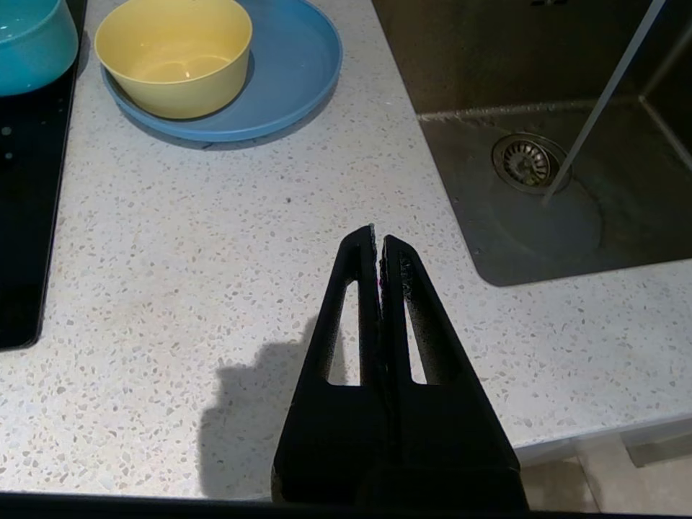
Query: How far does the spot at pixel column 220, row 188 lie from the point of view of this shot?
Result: approx. 34.0 cm
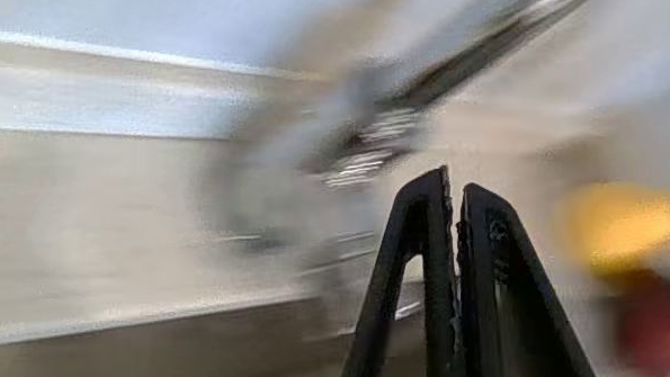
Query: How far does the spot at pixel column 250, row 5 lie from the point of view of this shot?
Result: approx. 31.3 cm
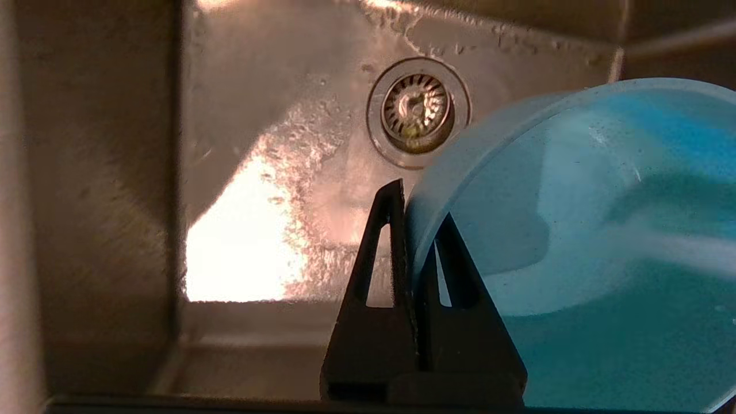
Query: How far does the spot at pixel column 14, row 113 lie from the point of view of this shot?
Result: approx. 14.4 cm
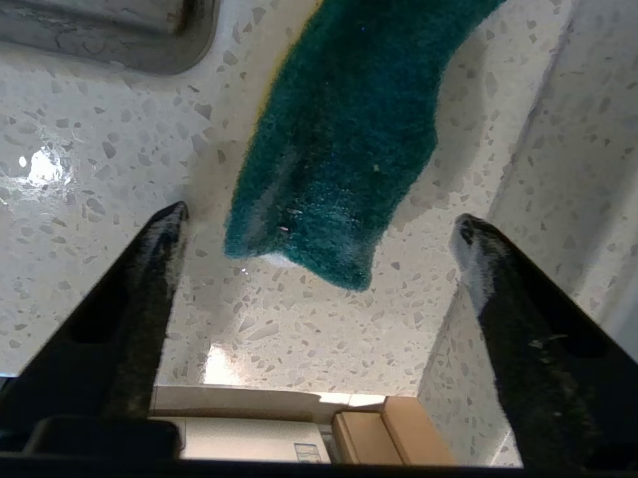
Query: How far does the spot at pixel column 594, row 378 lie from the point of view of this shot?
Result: approx. 7.7 cm
